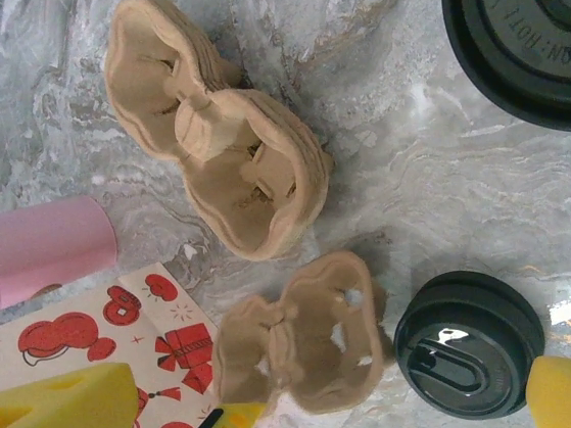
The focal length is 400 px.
For someone being photographed and looking back at this camera, is the paper bag at (102, 340) on their left or right? Answer: right
In a per-half count of items, which half's total, left or right, does the black coffee lid add to? Answer: right
If you push the black coffee lid sideways from its left side, as seen from the camera, does it move away from the gripper or toward the gripper? Answer: away from the gripper
If air were blown at the paper bag at (102, 340) from the outside inward toward the photo's middle, which way would the paper bag at (102, 340) be pushed, right or left? Answer: right
